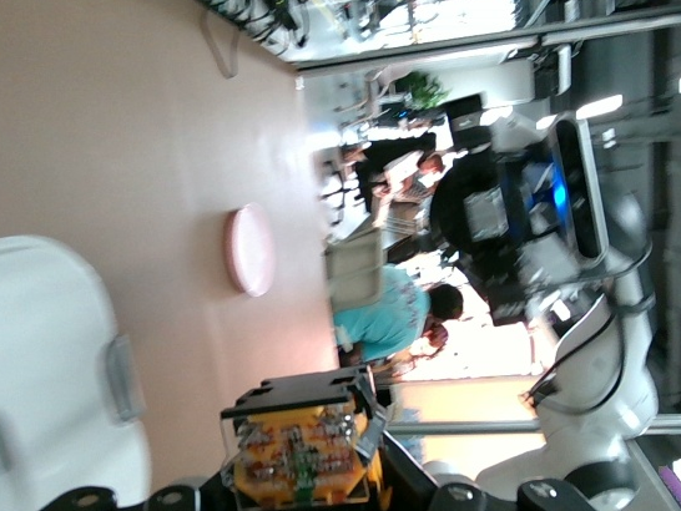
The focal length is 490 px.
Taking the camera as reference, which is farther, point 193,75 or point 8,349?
point 193,75

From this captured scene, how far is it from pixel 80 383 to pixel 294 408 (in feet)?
0.875

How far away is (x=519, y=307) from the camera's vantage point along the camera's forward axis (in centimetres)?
28.1

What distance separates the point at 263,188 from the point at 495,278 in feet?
2.911

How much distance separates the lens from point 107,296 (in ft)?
1.893

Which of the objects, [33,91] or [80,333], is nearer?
[80,333]

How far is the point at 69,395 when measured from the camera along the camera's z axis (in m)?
0.303

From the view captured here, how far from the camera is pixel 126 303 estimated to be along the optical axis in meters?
0.609

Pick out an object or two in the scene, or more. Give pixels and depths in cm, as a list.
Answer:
- box (29, 375): 27.7 cm
- orange switch (301, 460): 10.2 cm

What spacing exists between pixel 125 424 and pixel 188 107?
1.935 feet

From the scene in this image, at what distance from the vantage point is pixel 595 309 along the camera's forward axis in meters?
0.408

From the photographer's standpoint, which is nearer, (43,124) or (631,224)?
(631,224)

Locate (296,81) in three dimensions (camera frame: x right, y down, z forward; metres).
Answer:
(-0.131, -0.517, 1.452)

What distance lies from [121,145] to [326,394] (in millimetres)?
610

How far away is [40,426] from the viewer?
0.919ft

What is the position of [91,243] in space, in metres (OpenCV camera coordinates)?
(-0.283, -0.013, 0.558)

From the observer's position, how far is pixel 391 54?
1358 mm

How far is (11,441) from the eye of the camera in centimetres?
26.3
